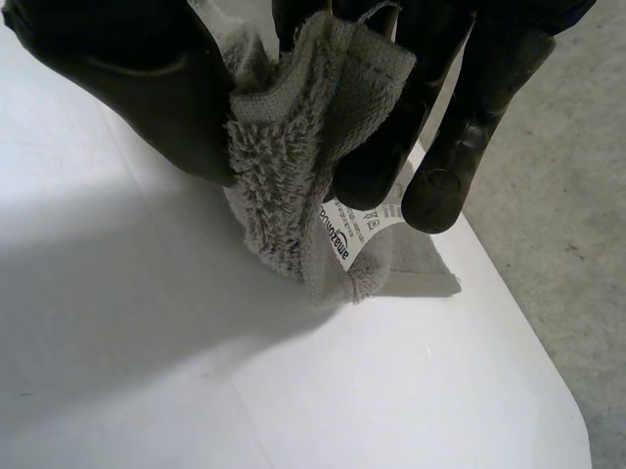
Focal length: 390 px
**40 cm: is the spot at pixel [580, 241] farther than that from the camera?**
yes

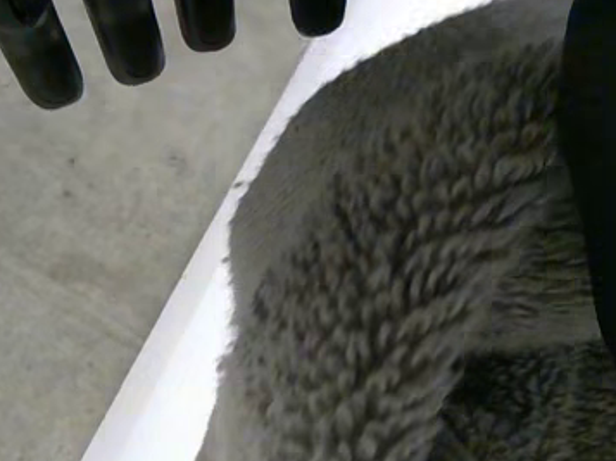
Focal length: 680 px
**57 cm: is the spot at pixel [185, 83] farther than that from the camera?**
yes

